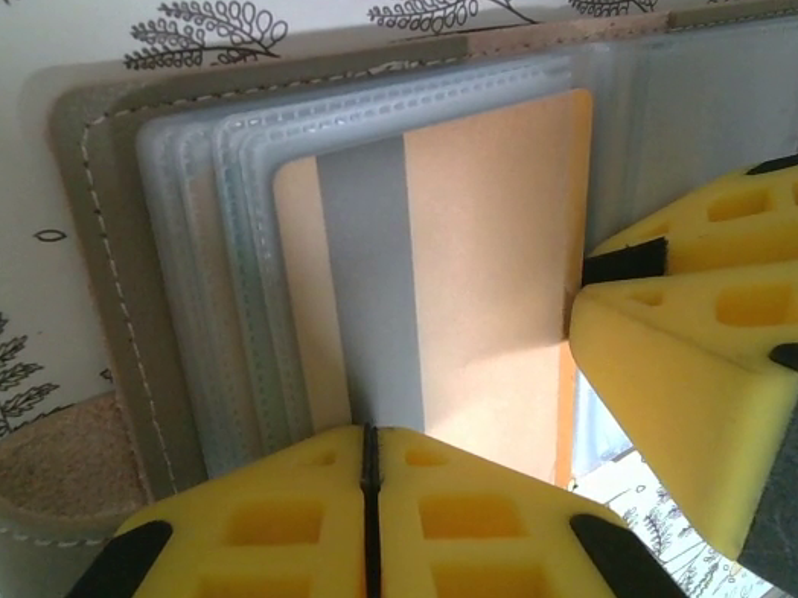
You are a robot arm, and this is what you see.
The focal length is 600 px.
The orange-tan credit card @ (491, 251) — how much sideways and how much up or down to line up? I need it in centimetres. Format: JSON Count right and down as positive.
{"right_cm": 1.9, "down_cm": -2.8}
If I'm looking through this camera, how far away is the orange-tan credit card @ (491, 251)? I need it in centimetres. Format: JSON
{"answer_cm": 9.6}
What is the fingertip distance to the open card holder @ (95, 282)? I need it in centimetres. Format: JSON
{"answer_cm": 4.9}
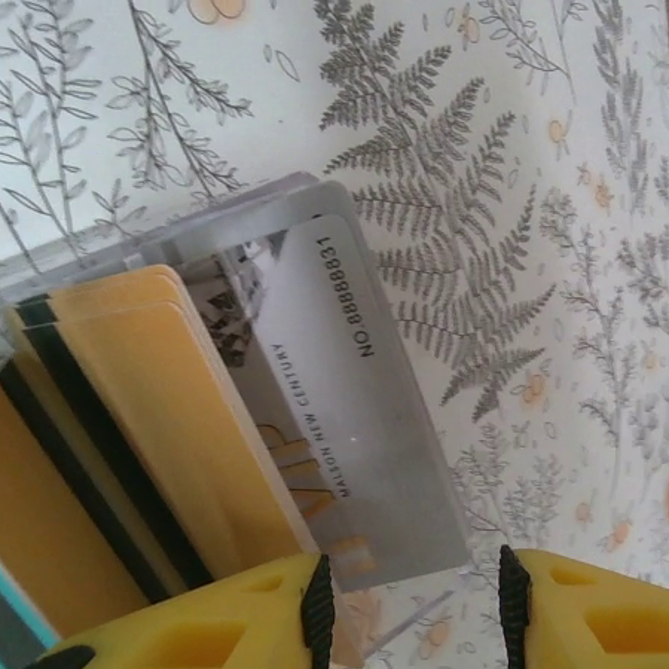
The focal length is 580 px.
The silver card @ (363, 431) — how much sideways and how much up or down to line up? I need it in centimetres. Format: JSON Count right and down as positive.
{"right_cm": -1.1, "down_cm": -0.7}
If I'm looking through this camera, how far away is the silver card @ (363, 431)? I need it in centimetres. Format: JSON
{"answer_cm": 12.1}
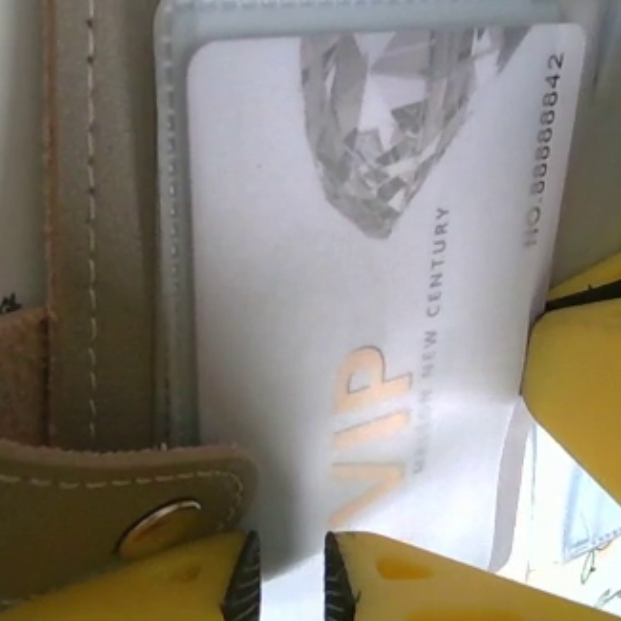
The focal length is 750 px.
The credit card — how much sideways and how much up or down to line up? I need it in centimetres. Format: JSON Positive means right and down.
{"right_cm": 0.8, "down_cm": -3.7}
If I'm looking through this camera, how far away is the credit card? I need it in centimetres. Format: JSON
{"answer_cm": 8.5}
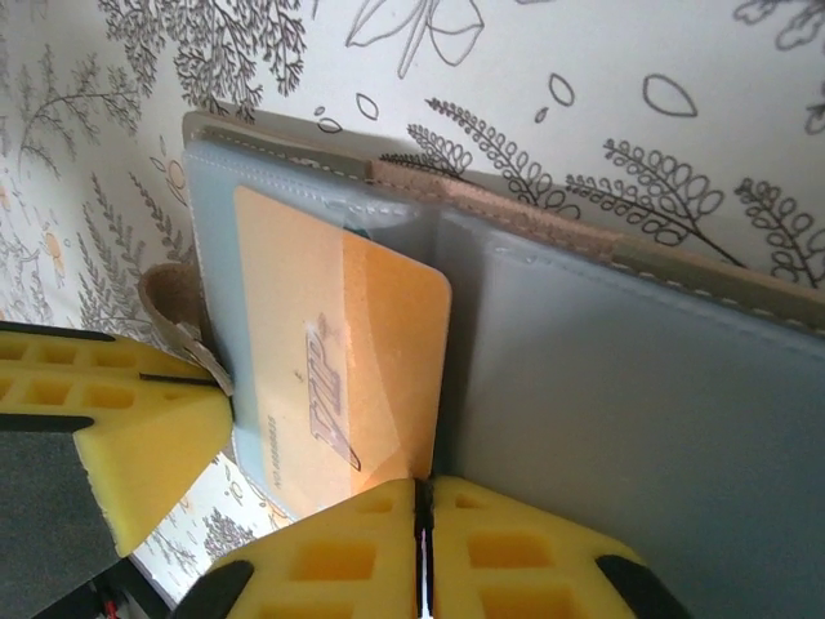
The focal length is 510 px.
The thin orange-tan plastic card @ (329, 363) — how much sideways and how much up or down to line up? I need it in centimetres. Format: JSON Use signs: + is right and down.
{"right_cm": -1.8, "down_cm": -2.2}
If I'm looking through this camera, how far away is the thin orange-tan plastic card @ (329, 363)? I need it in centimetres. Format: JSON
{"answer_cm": 9.5}
